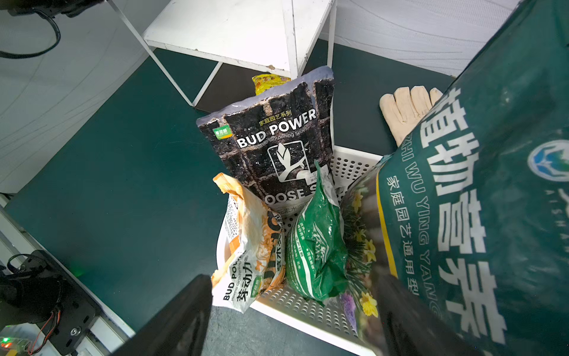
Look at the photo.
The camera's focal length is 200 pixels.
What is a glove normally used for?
It is worn to cover and protect a hand.
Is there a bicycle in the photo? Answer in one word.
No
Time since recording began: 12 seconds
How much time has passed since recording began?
12 seconds
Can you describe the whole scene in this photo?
Several printed plastic bags are gathered in and around a white basket with holes, above a dark green surface. A large green bag with Chinese writing fills the right side, and a pale glove lies near a white stand at the back. Dark, blurry gripper fingers show at the bottom edge.
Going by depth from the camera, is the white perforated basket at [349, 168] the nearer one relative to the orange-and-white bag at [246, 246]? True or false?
false
